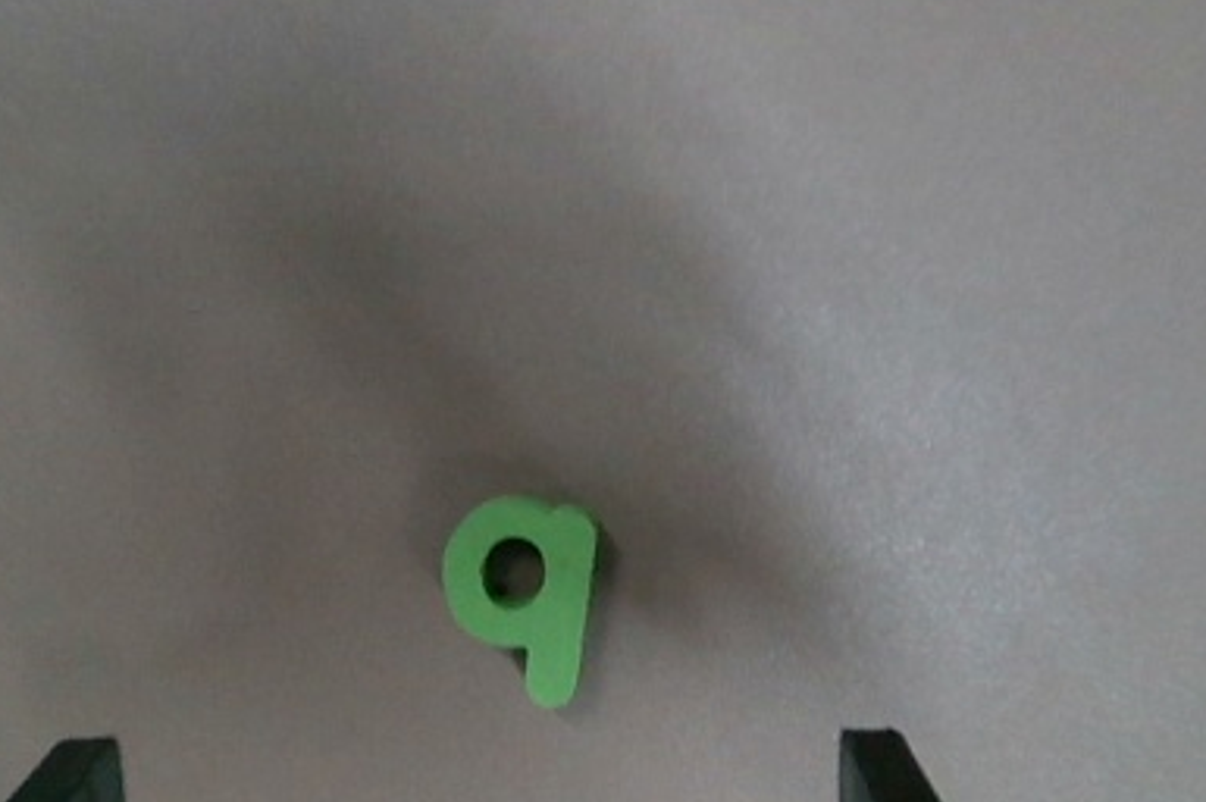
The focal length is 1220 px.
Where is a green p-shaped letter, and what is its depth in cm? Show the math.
Position in the image: (540, 621)
Edge pixels: (447, 590), (586, 609)
Size in pixels = √((586 − 447)² + (609 − 590)²) = 140 px
Actual size ≈ 2.3 cm
Distance = focal length × actual size ÷ size in pixels = 1220 × 2.3 ÷ 140 = 20.0 cm
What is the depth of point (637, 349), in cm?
20.1
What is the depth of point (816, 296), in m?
0.200
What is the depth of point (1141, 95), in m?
0.197
